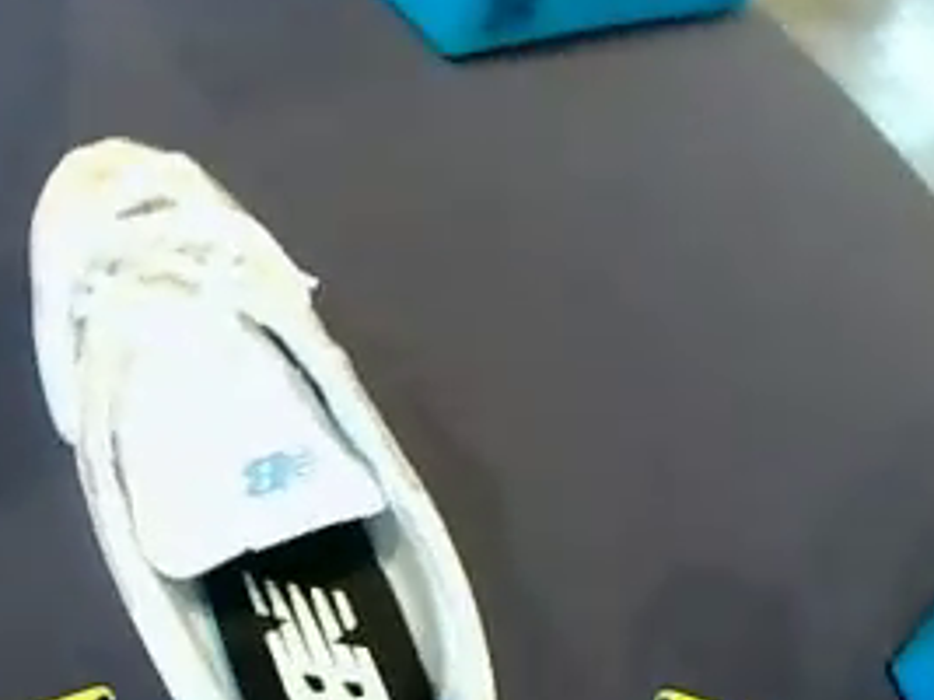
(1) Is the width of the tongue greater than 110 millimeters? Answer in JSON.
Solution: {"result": false}
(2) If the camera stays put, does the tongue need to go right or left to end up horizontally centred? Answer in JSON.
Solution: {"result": "right"}
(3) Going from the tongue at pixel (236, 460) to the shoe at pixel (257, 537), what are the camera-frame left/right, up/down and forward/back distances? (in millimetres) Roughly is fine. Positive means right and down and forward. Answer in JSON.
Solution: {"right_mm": 7, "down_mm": 19, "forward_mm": -9}
